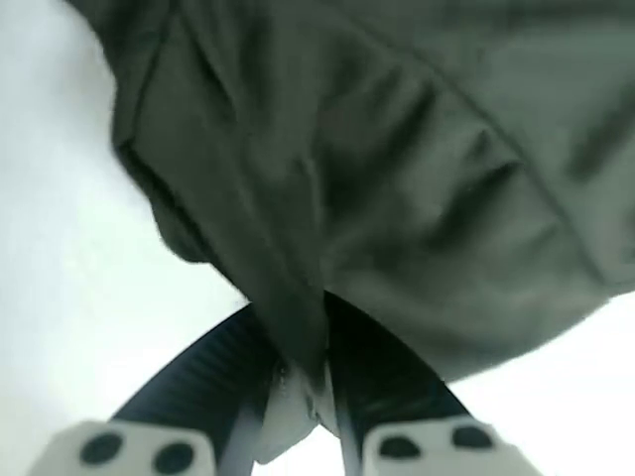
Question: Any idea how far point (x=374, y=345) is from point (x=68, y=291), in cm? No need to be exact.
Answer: 9 cm

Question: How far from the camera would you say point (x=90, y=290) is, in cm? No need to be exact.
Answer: 13 cm

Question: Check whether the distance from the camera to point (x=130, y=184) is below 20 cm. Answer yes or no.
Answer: Yes

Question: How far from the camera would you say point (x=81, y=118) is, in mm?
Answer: 109 mm

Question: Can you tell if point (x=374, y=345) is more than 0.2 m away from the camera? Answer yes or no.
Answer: No

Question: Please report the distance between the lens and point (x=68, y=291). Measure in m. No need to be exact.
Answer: 0.13 m

